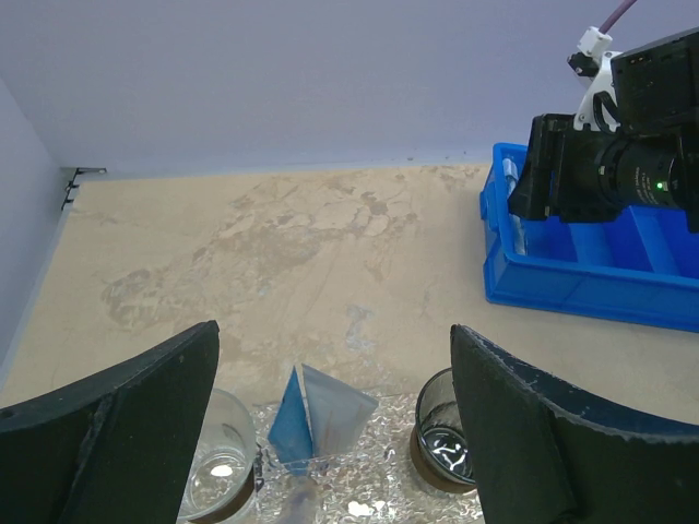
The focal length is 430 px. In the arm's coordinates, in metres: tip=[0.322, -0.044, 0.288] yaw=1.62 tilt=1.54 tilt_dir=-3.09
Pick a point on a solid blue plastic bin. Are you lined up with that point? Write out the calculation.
Solid blue plastic bin: pixel (629, 272)
Spot straight below the gripper: (332, 502)
Error right in the picture ≈ 0.293 m
Error up in the picture ≈ 0.190 m
Picture right, in the arm's axes = (cos(yaw), sin(yaw)) = (cos(1.62), sin(1.62)) = (-0.049, 0.999)
Picture up, in the arm's axes = (-sin(yaw), cos(yaw)) = (-0.999, -0.049)
Move = error right × picture right + error up × picture up = 0.293 × (-0.049, 0.999) + 0.190 × (-0.999, -0.049) = (-0.204, 0.283) m
Goal = tip + move = (0.322, -0.044) + (-0.204, 0.283) = (0.118, 0.239) m
Length of the move = √((-0.204)² + 0.283²) = 0.349 m
Lined up (within 0.02 m)? 0.349 ≥ 0.02, so no
